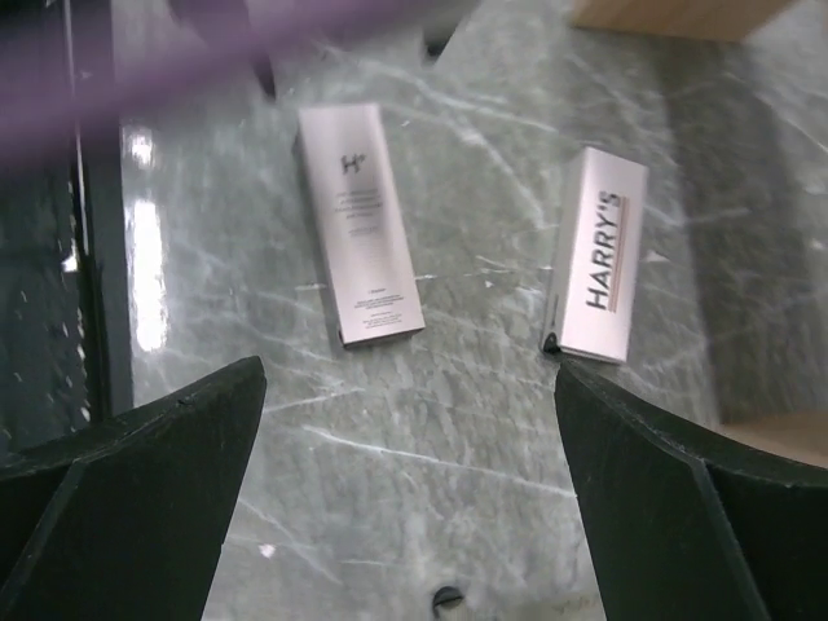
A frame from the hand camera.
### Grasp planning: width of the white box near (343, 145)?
5.8 cm.

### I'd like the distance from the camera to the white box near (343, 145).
36.3 cm.

